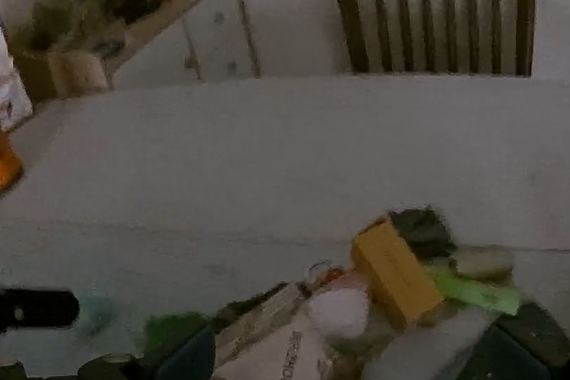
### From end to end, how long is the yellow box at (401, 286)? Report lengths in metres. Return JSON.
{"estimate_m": 0.072}

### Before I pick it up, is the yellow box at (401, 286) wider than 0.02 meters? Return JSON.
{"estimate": true}

